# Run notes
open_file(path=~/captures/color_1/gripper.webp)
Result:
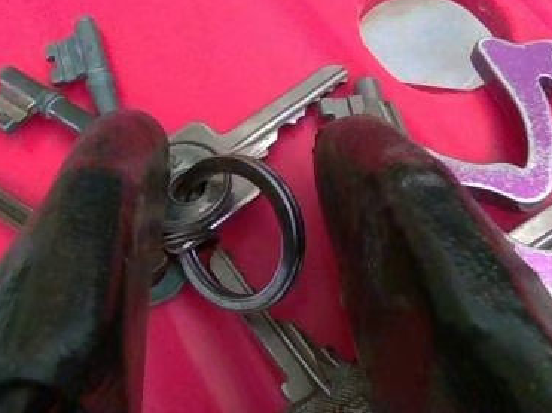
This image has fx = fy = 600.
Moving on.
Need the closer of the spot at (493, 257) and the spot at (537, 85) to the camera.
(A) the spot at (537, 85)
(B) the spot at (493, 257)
B

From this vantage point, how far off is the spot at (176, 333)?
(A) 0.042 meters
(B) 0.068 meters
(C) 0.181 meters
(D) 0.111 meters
D

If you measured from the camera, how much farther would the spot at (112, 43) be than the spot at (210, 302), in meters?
0.027 meters.

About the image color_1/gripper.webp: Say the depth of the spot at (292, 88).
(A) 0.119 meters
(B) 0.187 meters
A

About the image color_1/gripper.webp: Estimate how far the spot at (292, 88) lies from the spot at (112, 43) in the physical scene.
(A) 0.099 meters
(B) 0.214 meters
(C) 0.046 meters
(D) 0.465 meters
C

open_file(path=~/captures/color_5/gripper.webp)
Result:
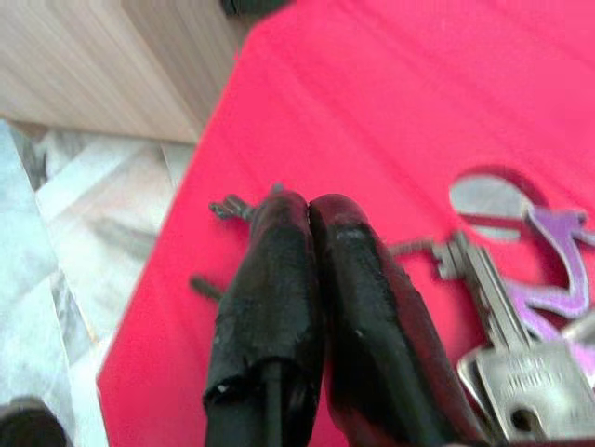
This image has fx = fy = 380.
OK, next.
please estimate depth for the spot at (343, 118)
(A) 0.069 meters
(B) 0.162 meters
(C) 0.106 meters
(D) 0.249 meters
B

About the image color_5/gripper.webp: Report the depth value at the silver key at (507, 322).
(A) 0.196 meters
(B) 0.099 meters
B

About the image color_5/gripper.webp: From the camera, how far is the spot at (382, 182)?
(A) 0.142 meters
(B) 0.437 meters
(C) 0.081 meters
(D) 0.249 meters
A

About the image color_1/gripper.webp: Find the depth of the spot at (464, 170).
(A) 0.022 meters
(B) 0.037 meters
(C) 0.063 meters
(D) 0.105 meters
D

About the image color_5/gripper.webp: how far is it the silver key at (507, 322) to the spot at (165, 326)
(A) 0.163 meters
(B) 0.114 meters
B

